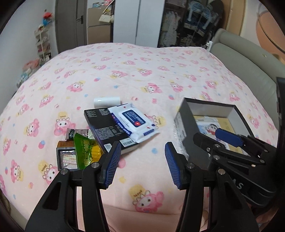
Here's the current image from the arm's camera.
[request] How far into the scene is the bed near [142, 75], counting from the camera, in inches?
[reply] 22.5 inches
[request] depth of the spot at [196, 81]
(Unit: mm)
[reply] 622 millimeters
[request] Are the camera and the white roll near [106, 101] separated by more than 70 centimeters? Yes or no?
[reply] No
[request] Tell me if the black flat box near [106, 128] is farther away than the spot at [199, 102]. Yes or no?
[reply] No
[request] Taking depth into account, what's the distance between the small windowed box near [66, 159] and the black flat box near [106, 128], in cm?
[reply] 15.7 centimeters
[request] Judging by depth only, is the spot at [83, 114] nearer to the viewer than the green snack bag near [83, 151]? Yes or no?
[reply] No
